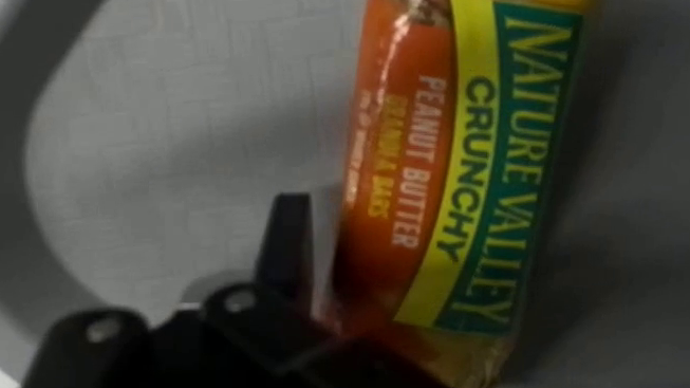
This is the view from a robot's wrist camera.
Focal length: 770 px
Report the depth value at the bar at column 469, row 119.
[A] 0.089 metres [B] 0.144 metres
[B]
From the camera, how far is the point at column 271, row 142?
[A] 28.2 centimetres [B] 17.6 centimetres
[B]
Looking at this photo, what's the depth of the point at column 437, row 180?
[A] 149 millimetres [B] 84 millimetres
[A]
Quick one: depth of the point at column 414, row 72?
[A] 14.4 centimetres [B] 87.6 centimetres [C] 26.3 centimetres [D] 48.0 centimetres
[A]
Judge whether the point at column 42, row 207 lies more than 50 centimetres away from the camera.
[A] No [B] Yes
[A]
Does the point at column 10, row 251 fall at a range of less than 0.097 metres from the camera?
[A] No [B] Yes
[A]
